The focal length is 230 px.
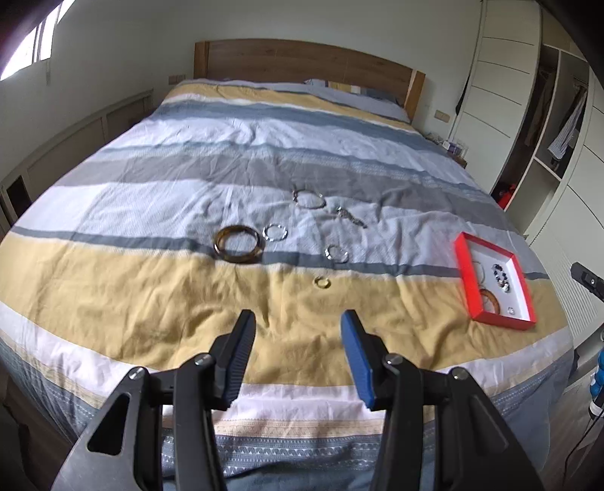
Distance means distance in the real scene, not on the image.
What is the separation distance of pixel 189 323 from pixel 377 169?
62.3cm

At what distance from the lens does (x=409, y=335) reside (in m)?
0.271

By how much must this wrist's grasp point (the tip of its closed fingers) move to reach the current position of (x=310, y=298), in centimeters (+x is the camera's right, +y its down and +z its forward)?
(1.6, 2.3, 16.9)

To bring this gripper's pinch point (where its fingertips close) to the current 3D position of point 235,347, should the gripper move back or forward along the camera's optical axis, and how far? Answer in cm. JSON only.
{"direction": "back", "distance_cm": 4.8}

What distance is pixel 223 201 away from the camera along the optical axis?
1.348 ft

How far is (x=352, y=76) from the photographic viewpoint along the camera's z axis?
4.476 ft

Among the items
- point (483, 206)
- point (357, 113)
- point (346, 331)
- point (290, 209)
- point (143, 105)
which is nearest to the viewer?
point (346, 331)

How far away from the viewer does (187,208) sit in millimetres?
383

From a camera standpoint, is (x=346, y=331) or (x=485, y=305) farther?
(x=485, y=305)

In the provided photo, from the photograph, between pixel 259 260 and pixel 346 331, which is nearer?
pixel 346 331

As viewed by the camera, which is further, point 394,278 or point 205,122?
point 205,122

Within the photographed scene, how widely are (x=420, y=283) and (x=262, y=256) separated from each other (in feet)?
0.867

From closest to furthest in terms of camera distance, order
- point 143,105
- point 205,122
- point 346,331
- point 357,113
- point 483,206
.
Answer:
point 346,331 < point 483,206 < point 205,122 < point 357,113 < point 143,105

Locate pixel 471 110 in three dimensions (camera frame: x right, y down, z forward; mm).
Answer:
(1511, -1256, 1304)

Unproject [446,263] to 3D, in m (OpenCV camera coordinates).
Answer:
(0.294, 0.018, 0.394)

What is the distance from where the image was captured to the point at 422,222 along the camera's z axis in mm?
470

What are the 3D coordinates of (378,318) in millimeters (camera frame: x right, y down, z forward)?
(110, 89, 297)

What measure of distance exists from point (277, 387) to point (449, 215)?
55.2cm

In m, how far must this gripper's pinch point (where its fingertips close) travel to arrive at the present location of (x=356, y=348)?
0.050

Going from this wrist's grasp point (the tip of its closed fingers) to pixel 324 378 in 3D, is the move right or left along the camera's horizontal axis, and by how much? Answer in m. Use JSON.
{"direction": "right", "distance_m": 0.029}

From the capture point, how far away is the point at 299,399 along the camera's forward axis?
209 mm

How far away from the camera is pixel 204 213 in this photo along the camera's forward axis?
38.0cm

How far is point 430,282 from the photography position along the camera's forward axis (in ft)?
1.168

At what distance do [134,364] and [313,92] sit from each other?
1.606 meters

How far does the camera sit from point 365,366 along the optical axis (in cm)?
7.4

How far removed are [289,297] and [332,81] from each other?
5.867ft

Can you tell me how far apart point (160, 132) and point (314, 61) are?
132.1 centimetres
